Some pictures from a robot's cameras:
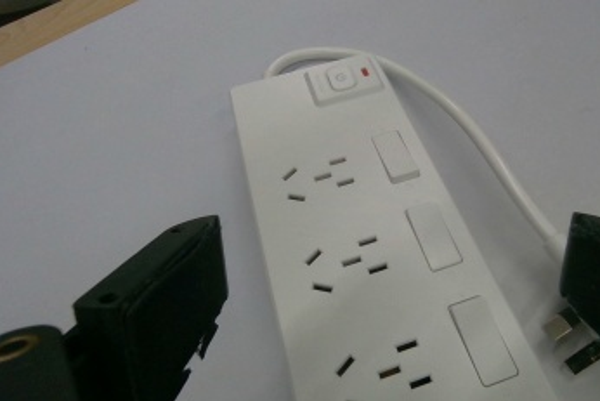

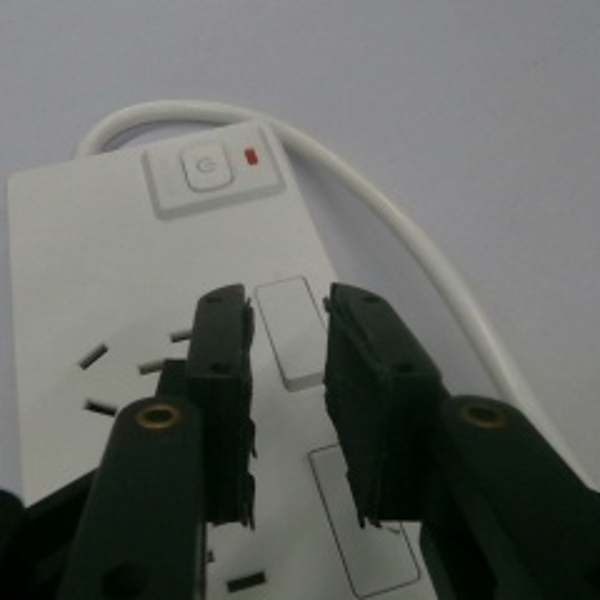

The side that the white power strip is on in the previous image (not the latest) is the right.
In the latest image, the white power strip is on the left.
